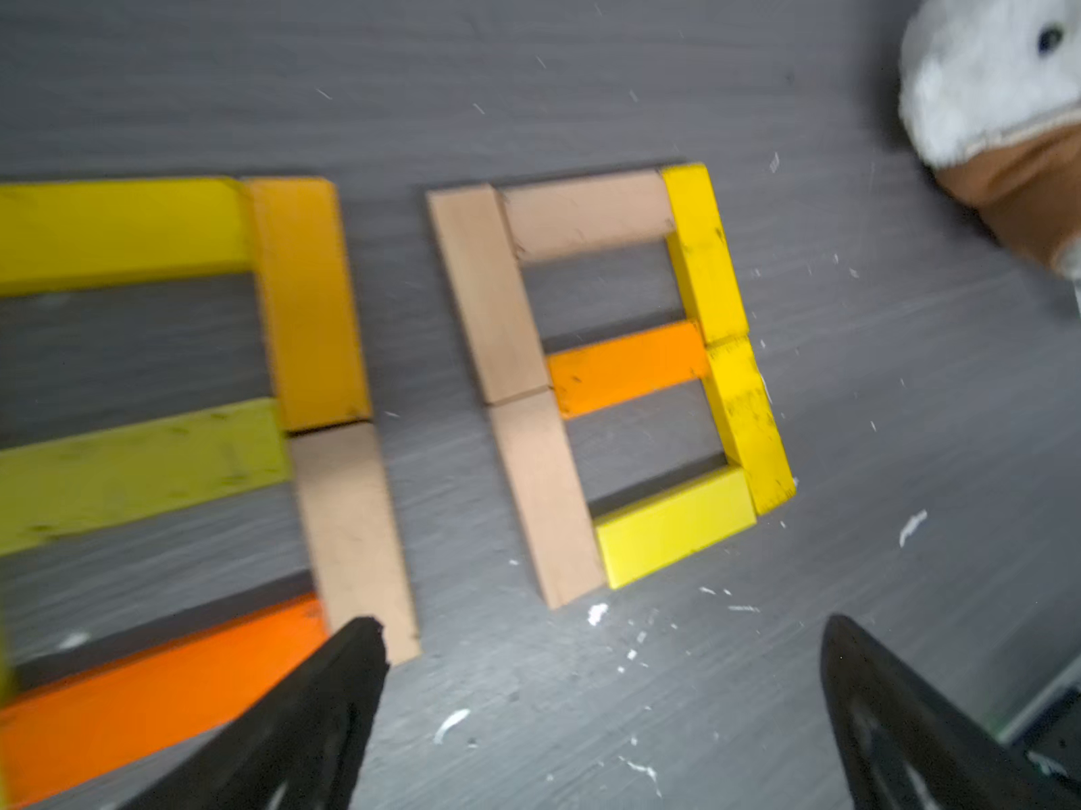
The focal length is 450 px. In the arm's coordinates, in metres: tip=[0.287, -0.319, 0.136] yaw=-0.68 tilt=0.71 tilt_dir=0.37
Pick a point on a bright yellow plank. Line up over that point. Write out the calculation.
Bright yellow plank: pixel (71, 496)
Going straight down, the gripper lands at: (485, 542)
Gap right in the picture ≈ -0.135 m
Gap up in the picture ≈ 0.025 m
Picture right, in the arm's axes = (cos(yaw), sin(yaw)) = (cos(-0.68), sin(-0.68)) = (0.778, -0.629)
Picture up, in the arm's axes = (-sin(yaw), cos(yaw)) = (0.629, 0.778)
Move = gap right · picture right + gap up · picture up = -0.135 · (0.778, -0.629) + 0.025 · (0.629, 0.778) = (-0.089, 0.104) m
Goal = tip + move = (0.287, -0.319) + (-0.089, 0.104) = (0.198, -0.215) m
Length of the move = √((-0.089)² + 0.104²) = 0.137 m
Lined up before moving (within 0.02 m)? 0.137 ≥ 0.02, so no
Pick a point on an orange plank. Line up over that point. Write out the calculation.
Orange plank: pixel (621, 369)
Going straight down, the gripper lands at: (485, 542)
Gap right in the picture ≈ 0.063 m
Gap up in the picture ≈ 0.077 m
Picture right, in the arm's axes = (cos(yaw), sin(yaw)) = (cos(-0.68), sin(-0.68)) = (0.778, -0.629)
Picture up, in the arm's axes = (-sin(yaw), cos(yaw)) = (0.629, 0.778)
Move = gap right · picture right + gap up · picture up = 0.063 · (0.778, -0.629) + 0.077 · (0.629, 0.778) = (0.097, 0.020) m
Goal = tip + move = (0.287, -0.319) + (0.097, 0.020) = (0.384, -0.299) m
Length of the move = √(0.097² + 0.020²) = 0.099 m
Lined up before moving (within 0.02 m)? 0.099 ≥ 0.02, so no
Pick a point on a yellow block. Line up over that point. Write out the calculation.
Yellow block: pixel (697, 513)
Going straight down, the gripper lands at: (485, 542)
Gap right in the picture ≈ 0.106 m
Gap up in the picture ≈ 0.009 m
Picture right, in the arm's axes = (cos(yaw), sin(yaw)) = (cos(-0.68), sin(-0.68)) = (0.778, -0.629)
Picture up, in the arm's axes = (-sin(yaw), cos(yaw)) = (0.629, 0.778)
Move = gap right · picture right + gap up · picture up = 0.106 · (0.778, -0.629) + 0.009 · (0.629, 0.778) = (0.088, -0.060) m
Goal = tip + move = (0.287, -0.319) + (0.088, -0.060) = (0.375, -0.379) m
Length of the move = √(0.088² + (-0.060)²) = 0.107 m
Lined up before moving (within 0.02 m)? 0.107 ≥ 0.02, so no
